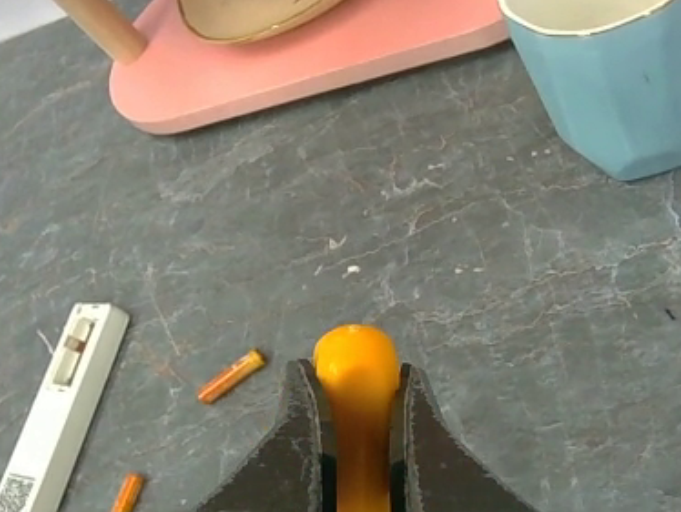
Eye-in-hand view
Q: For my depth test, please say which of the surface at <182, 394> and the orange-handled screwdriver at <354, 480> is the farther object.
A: The surface at <182, 394>.
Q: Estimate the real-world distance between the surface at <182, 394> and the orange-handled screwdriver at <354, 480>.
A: About 30.1 centimeters.
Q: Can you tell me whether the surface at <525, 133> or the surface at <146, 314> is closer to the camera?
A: The surface at <525, 133>.
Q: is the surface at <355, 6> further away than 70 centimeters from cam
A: No.
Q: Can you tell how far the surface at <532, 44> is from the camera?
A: About 27.7 centimeters.
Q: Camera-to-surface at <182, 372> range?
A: About 42.5 centimeters.
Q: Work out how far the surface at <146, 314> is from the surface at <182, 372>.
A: About 6.2 centimeters.
